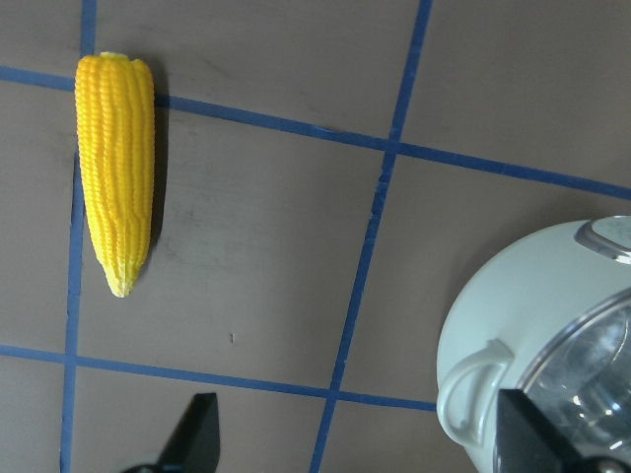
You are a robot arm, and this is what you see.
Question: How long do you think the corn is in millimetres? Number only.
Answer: 182

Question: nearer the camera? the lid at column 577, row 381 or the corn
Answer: corn

